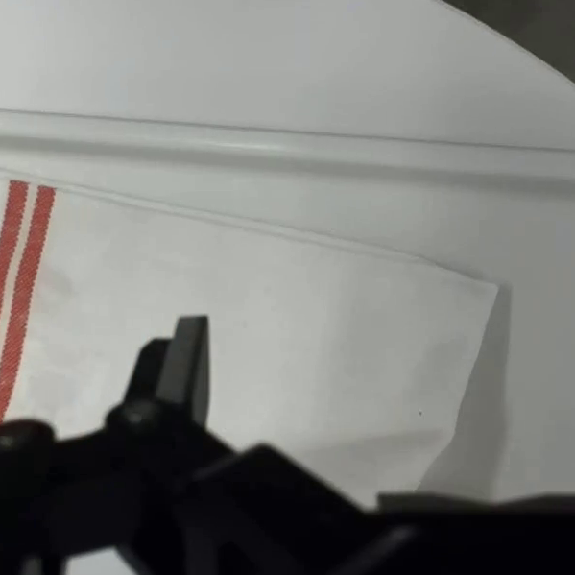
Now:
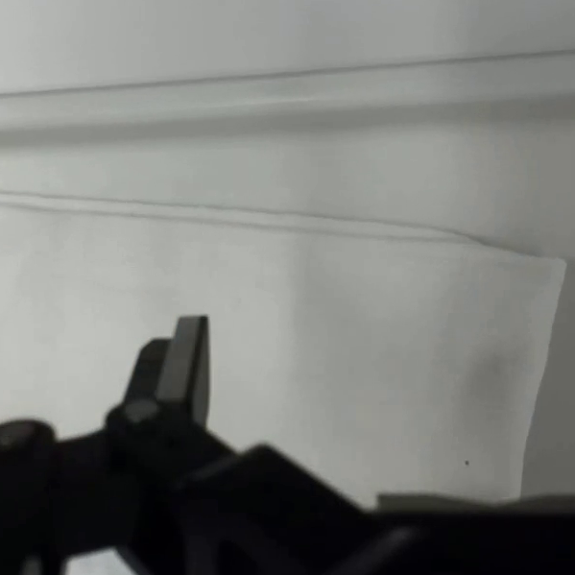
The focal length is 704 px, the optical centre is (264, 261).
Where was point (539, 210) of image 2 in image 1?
[484, 250]
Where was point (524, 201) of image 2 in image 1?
[475, 242]
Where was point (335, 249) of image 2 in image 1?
[342, 260]
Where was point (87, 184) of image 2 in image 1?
[165, 192]
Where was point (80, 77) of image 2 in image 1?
[169, 113]
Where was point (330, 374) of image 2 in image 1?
[328, 348]
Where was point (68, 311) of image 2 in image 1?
[137, 283]
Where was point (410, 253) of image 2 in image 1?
[394, 269]
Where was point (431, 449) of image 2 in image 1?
[393, 408]
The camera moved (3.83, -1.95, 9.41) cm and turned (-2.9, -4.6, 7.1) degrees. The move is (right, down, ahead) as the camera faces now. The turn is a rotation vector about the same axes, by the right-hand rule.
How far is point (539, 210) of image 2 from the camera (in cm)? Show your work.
Same point in image 1: (484, 250)
Lens distortion: small
Corrected for the turn = (484, 250) rotated by (2.9, 4.6, -7.1) degrees = (543, 182)
Shift in y = 182 − 210 = -28 px
Pixels from centre = 182 − 261 = -79 px
Depth = (focal length × move down − pixels from centre × move ahead) ÷ shift = (704 × (-1.95) − (-79) × 9.41) ÷ (-28) = (-1372.8 − (-743.39)) ÷ (-28) = -629.41 ÷ (-28) = 22.5 cm
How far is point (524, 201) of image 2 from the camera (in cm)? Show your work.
Same point in image 1: (475, 242)
Lens distortion: small
Corrected for the turn = (475, 242) rotated by (2.9, 4.6, -7.1) degrees = (533, 175)
Shift in y = 175 − 201 = -26 px
Pixels from centre = 175 − 261 = -86 px
Depth = (focal length × move down − pixels from centre × move ahead) ÷ shift = (704 × (-1.95) − (-86) × 9.41) ÷ (-26) = (-1372.8 − (-809.26)) ÷ (-26) = -563.54 ÷ (-26) = 21.7 cm
